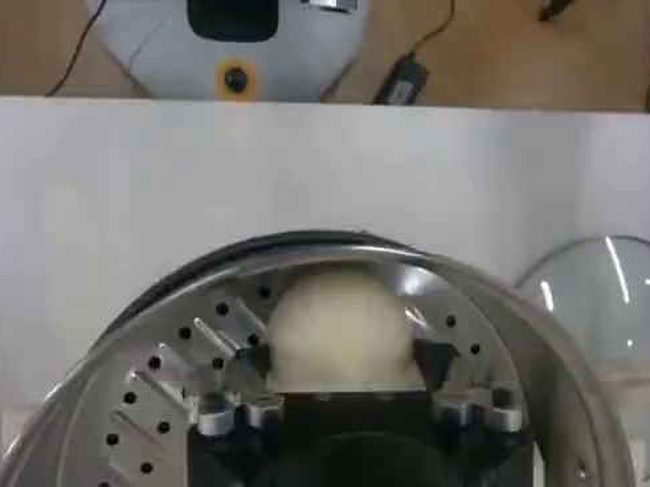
Which sits in front relative to the camera, the point at (x=178, y=356) or the point at (x=387, y=31)?
the point at (x=178, y=356)
depth of the point at (x=629, y=99)
(in m)
~1.40 m
Is the point at (x=595, y=37) in excess of 0.59 m from the lens?
yep
Which is closer to the camera if you compare the point at (x=497, y=162) and the point at (x=489, y=101)?
the point at (x=497, y=162)
What's the distance to the point at (x=432, y=191) from the camera position? (in m)
~0.42 m
Please compute the straight-line distance between the point at (x=595, y=37) and the point at (x=178, y=356). (in m)
~1.63 m
